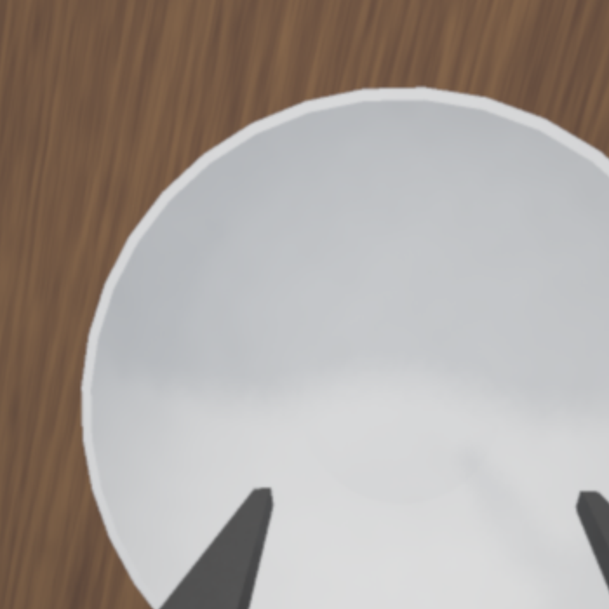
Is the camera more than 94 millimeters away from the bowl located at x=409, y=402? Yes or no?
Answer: Yes.
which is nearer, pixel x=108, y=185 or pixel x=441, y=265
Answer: Should be pixel x=441, y=265.
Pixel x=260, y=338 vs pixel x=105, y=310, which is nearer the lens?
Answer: Pixel x=105, y=310.
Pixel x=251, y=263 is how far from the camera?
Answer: Looks like 194 millimeters.
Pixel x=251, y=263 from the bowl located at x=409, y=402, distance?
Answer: roughly 79 millimeters
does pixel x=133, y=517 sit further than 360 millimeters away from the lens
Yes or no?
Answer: No.
